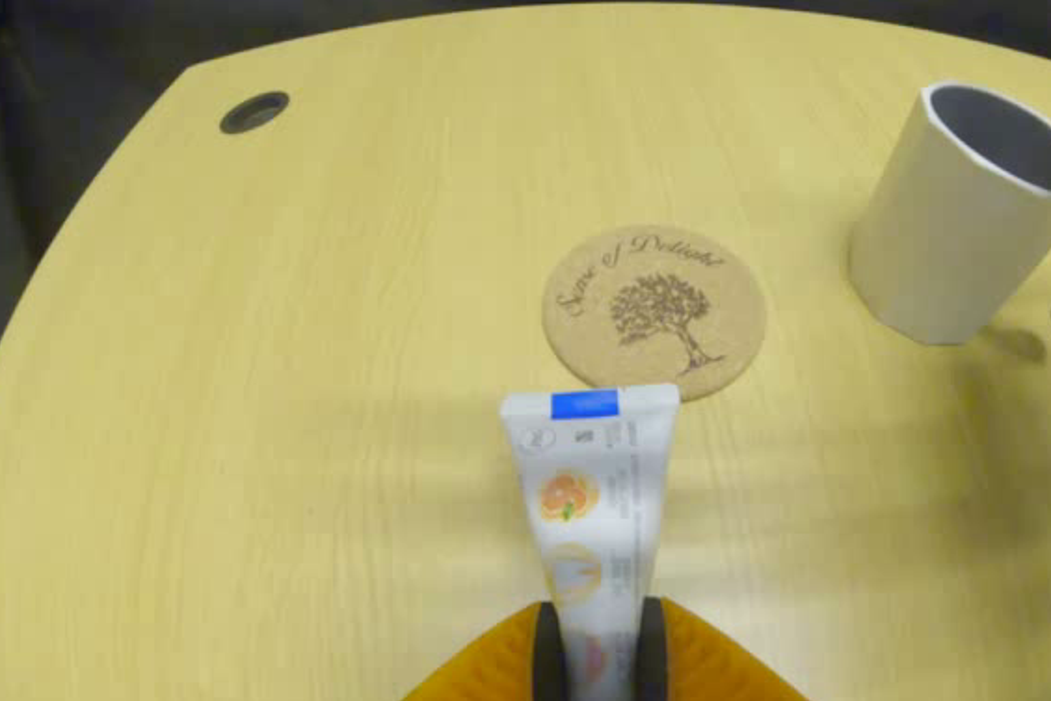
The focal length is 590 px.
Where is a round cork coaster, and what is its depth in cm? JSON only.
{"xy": [653, 305], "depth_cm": 25.5}
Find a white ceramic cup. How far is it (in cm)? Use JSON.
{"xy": [984, 188], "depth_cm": 16.6}
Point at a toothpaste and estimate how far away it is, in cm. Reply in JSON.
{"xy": [588, 436], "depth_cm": 13.8}
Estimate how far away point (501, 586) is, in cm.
18.6
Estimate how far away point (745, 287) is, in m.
0.261
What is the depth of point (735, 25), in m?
0.438
